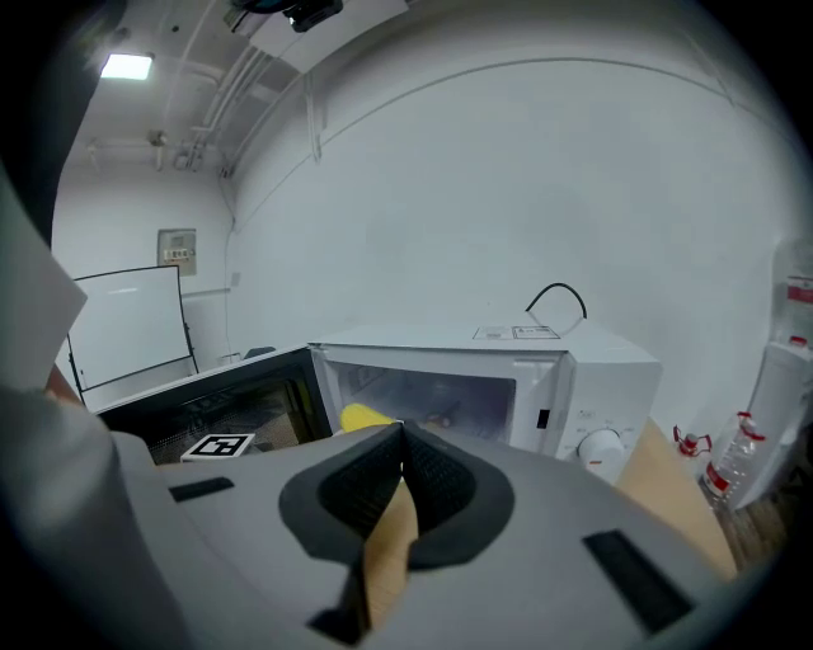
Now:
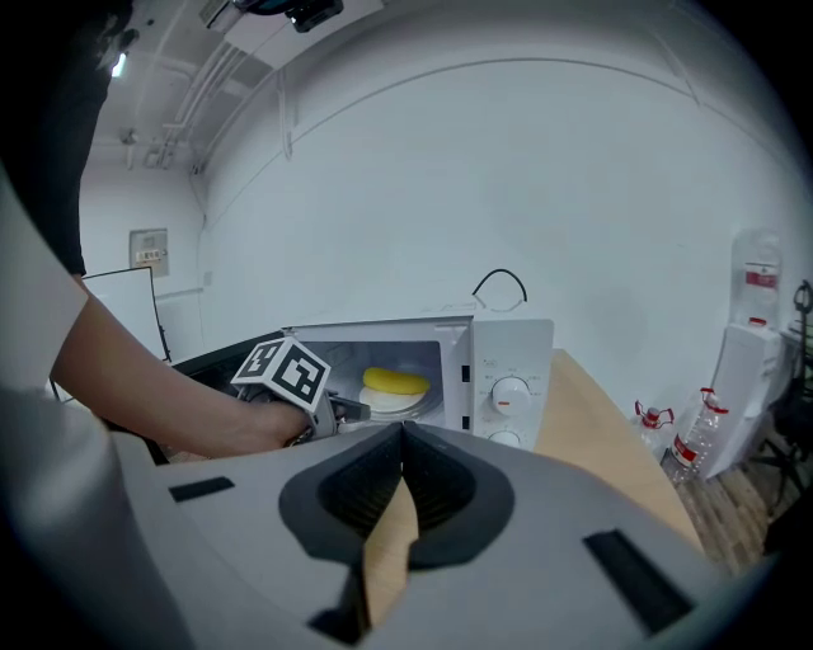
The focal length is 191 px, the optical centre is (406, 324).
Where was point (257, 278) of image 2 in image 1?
[285, 282]
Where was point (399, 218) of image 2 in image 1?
[436, 224]
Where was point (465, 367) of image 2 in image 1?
[544, 411]
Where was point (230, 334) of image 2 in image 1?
[256, 335]
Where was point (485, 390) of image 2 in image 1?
[572, 444]
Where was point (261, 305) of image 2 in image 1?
[288, 308]
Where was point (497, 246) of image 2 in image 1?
[543, 256]
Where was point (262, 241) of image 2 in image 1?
[291, 245]
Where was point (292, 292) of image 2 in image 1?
[320, 297]
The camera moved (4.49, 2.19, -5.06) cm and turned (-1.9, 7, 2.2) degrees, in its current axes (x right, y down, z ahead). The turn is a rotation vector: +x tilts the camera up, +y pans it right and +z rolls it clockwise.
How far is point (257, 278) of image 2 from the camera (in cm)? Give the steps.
Same point in image 1: (285, 282)
Lens distortion: too large to triangulate
Depth ≈ 112.5 cm
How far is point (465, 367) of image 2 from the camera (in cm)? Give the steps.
Same point in image 1: (544, 411)
Lens distortion: too large to triangulate
Depth ≈ 21.7 cm
